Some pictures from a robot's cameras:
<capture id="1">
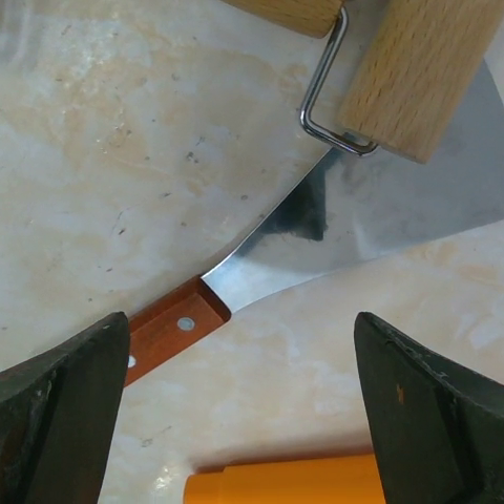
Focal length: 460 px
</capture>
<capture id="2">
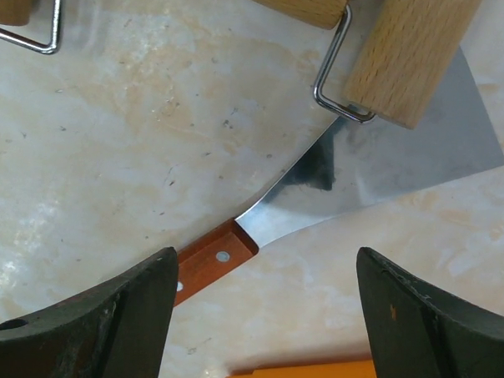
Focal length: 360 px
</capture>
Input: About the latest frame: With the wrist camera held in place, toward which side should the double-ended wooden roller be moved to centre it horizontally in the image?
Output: Left
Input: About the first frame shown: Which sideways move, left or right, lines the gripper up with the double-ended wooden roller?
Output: Right
